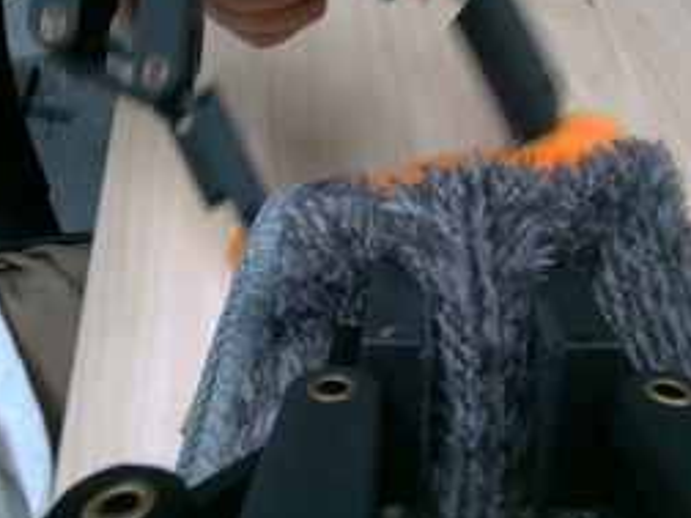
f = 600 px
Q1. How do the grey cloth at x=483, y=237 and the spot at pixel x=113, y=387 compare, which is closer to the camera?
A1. grey cloth at x=483, y=237

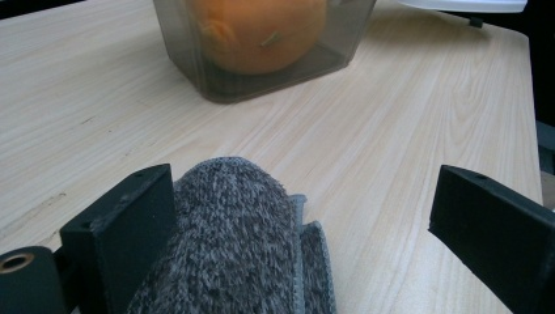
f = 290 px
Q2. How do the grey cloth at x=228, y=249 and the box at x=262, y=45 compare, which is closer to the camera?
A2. grey cloth

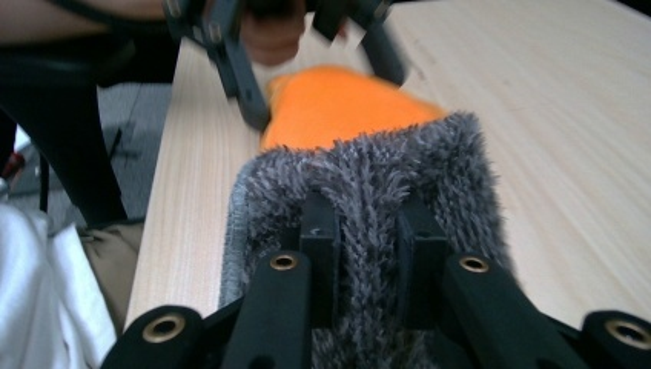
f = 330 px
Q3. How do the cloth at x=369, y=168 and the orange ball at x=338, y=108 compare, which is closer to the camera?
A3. cloth

